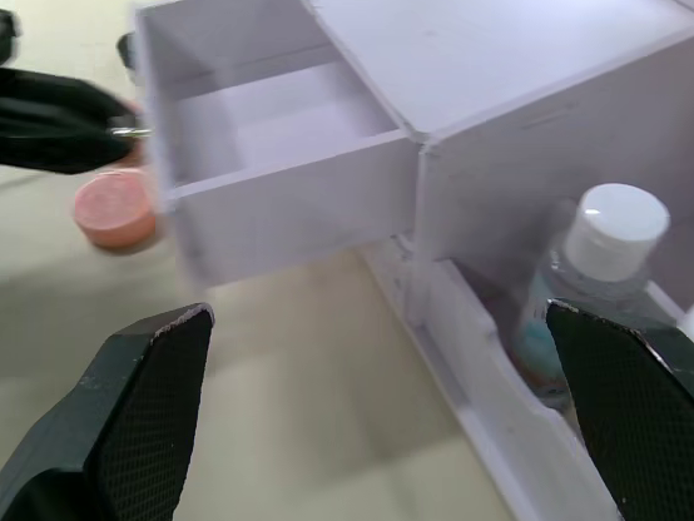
Compute the depth difference, the pink makeup sponge near (115, 209) minus pixel (373, 422). Give it in inches. Number only.
2.9
What is the true 3D distance from the pink makeup sponge near (115, 209) to pixel (383, 170), in inches? Number only.
7.7
Say the depth of pixel (383, 170). Give it in inches. Number only.
6.5
Pixel (466, 461) vs pixel (630, 54), which is nearer the lens?
pixel (630, 54)
